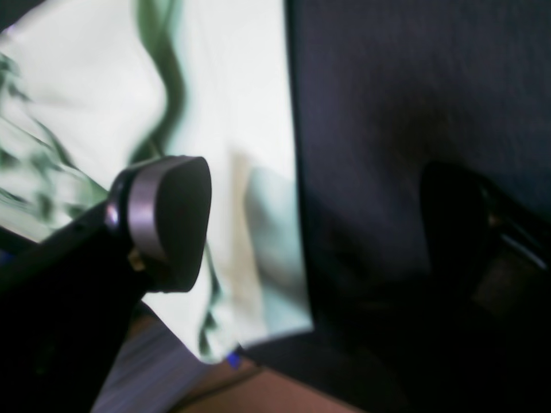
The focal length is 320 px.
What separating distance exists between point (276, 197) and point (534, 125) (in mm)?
97

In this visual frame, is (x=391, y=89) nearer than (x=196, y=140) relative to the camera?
Yes

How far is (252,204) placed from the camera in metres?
0.15

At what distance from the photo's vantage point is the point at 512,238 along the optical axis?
2.21 inches

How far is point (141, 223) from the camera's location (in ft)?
0.23

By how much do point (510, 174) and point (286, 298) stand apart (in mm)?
112

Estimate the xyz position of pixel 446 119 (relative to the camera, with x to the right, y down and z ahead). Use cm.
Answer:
(5.4, -2.7, 9.3)

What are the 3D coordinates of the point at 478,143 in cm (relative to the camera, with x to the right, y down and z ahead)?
(6.2, -2.0, 9.0)

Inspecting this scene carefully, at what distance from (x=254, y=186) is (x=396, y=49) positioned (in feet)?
0.27

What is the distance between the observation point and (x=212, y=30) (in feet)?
0.44

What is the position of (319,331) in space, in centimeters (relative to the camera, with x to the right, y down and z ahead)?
(2.2, 6.2, 15.3)

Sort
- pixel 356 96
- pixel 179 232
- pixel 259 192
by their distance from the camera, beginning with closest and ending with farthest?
pixel 179 232, pixel 356 96, pixel 259 192

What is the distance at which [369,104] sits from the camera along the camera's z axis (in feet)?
0.35

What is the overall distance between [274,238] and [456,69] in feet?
0.33

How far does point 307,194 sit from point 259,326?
8.8cm

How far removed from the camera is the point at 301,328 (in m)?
0.16

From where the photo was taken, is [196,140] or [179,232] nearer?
[179,232]

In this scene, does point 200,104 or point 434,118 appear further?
point 200,104

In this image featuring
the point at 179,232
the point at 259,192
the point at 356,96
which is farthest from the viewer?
the point at 259,192

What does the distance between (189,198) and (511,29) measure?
0.10m

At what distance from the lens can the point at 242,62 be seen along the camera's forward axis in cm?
13.1

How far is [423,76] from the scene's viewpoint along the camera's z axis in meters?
0.09

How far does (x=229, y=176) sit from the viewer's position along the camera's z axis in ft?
0.51
